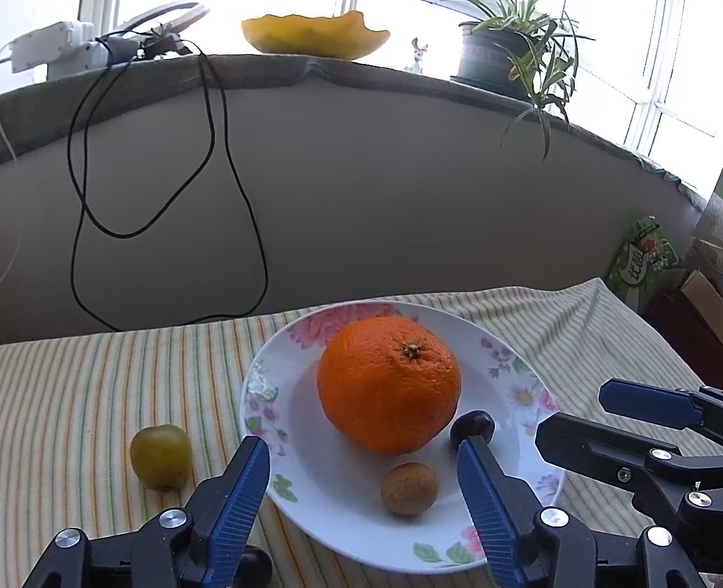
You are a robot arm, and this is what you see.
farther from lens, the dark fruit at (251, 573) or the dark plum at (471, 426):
the dark plum
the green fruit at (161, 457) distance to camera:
14.6 cm
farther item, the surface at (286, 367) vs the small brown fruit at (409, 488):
the surface at (286, 367)
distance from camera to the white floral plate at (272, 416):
17.7 cm
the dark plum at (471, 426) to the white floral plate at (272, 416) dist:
10.5 cm
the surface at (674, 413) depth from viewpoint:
13.6 cm
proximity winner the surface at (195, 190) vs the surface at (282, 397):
the surface at (282, 397)
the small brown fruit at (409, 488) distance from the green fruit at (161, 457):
11.6 cm
